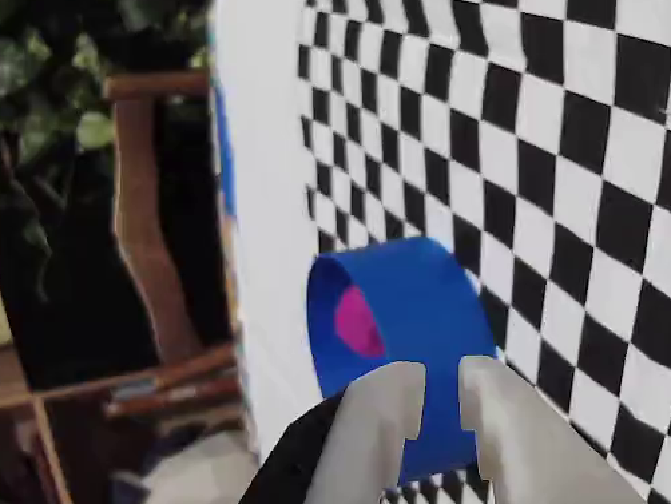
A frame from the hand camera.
1. distance camera point x=595, y=256
Give it in centimeters. Answer in JSON.
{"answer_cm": 19.3}
2. Say which is more distant from the camera: point x=112, y=379 or point x=88, y=207. Answer in JSON.
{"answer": "point x=112, y=379"}
3. What distance is there between point x=88, y=207 and point x=656, y=226 in centimeters? Answer in JSON.
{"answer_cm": 98.9}
4. From where this photo was taken, how far away is point x=411, y=241 in centimeters? Answer in JSON.
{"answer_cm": 28.9}
